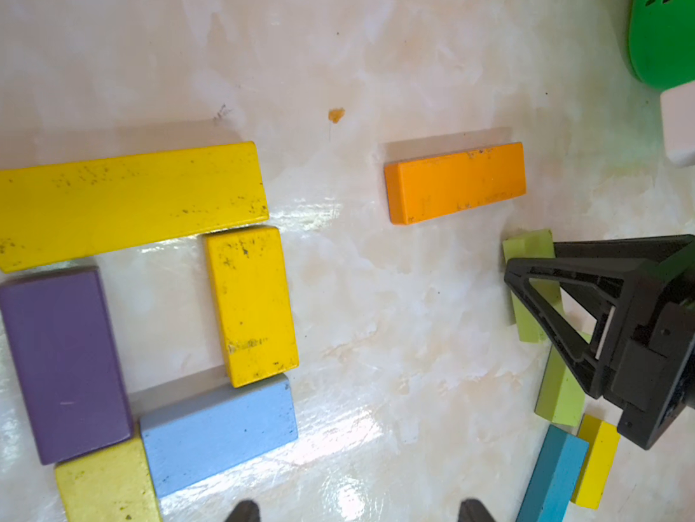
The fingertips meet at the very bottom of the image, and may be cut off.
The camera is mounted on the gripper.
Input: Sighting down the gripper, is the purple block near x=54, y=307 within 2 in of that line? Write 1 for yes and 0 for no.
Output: 0
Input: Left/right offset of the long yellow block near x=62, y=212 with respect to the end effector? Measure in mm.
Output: Left by 100 mm.
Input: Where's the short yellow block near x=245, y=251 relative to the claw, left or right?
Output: Left.
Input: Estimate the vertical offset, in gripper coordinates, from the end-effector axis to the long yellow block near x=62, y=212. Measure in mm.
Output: Up by 42 mm.
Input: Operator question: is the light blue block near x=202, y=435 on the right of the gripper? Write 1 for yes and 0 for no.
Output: 0
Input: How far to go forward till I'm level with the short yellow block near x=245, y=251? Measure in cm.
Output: 9.6 cm.
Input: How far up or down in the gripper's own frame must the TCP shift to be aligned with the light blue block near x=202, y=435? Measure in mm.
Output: Down by 43 mm.
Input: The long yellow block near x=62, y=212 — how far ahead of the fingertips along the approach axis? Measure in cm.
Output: 7.4 cm.
